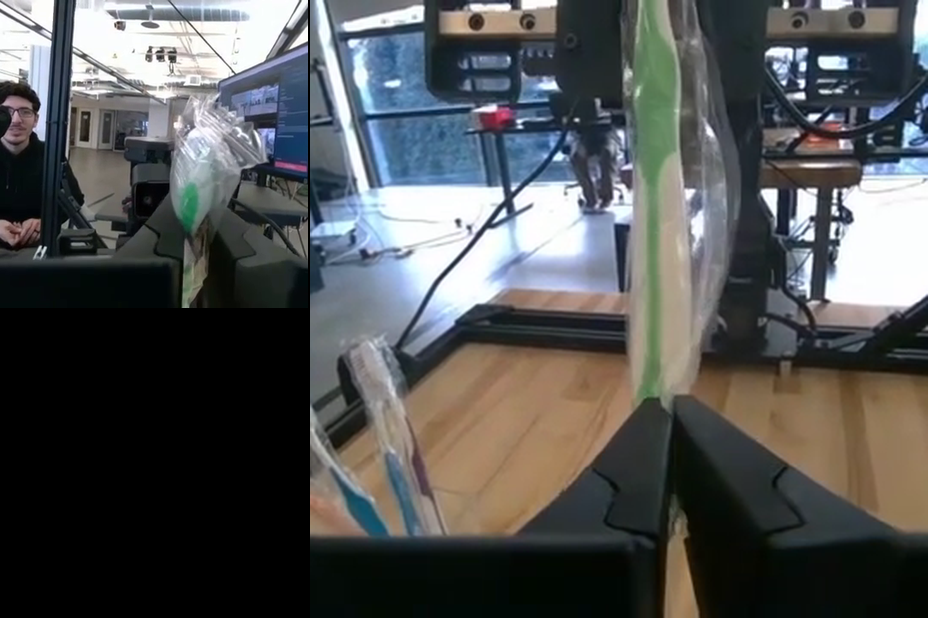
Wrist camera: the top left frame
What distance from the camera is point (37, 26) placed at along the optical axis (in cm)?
393.6

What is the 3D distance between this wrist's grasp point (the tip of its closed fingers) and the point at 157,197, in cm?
16.0

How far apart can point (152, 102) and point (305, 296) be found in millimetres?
5075

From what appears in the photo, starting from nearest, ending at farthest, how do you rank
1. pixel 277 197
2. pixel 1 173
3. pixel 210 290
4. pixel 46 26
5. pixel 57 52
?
pixel 210 290 → pixel 57 52 → pixel 1 173 → pixel 277 197 → pixel 46 26

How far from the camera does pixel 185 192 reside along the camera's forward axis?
77 mm

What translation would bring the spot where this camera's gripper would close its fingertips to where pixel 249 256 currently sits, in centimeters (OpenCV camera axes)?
(0.6, 0.3, -5.0)

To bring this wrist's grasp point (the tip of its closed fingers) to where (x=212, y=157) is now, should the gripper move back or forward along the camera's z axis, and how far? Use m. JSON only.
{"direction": "back", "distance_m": 0.033}

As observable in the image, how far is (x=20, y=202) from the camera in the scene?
107.6 centimetres

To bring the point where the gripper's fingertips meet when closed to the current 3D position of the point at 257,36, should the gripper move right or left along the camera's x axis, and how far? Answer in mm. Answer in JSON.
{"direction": "right", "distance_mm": 1549}

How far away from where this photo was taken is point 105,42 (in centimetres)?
477.2

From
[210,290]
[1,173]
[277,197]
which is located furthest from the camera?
[277,197]

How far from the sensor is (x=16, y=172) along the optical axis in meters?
1.071

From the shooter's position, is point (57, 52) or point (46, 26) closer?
point (57, 52)

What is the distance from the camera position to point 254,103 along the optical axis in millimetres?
1076

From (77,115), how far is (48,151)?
14.727 feet

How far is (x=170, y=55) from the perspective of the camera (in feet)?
15.632

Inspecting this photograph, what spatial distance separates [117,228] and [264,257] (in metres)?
0.976

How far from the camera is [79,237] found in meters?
0.261

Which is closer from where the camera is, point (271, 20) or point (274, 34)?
point (271, 20)

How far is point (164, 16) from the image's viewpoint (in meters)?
3.614

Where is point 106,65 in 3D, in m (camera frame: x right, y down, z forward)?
(-0.835, -1.566, 4.942)

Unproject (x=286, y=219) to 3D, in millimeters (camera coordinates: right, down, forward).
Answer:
(467, 230, 956)

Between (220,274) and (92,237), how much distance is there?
0.217 metres

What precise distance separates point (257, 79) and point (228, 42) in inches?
148.40

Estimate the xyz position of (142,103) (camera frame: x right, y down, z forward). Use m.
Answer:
(-0.201, -0.894, 4.986)

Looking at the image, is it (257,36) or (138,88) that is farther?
(138,88)

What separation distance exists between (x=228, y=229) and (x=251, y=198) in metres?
1.112
